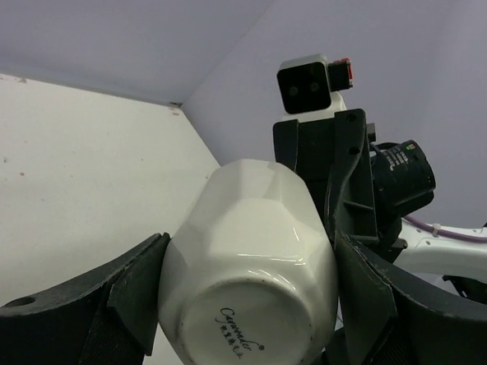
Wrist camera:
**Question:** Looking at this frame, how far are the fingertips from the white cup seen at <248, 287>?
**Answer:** 4.3 cm

